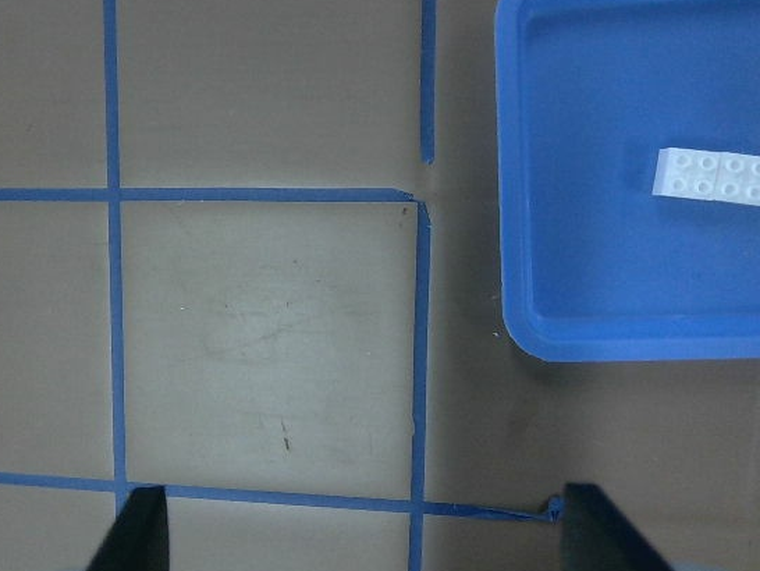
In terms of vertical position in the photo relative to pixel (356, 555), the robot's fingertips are further up.
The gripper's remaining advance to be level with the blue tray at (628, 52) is 0.31 metres.
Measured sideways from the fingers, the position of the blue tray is 0.20 metres to the right.
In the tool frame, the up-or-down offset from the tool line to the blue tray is 0.17 metres up.
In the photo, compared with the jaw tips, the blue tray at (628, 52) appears higher.
